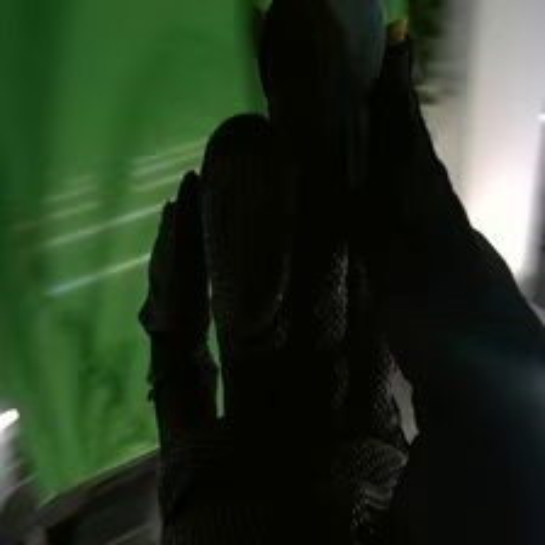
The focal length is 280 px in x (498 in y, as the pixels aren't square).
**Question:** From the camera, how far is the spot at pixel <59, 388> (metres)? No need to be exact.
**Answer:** About 1.16 metres from the camera.

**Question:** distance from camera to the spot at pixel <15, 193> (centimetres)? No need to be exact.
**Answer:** That's 100 centimetres.

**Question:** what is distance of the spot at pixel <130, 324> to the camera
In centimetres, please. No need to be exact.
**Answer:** The camera is 123 centimetres from the spot at pixel <130, 324>.

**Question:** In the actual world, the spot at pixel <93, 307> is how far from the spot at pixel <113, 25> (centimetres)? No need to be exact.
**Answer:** Estimated: 64 centimetres.

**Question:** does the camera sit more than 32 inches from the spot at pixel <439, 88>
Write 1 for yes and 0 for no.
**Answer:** 1

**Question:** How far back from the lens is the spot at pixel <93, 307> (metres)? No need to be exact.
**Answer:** 1.16 metres from the camera.

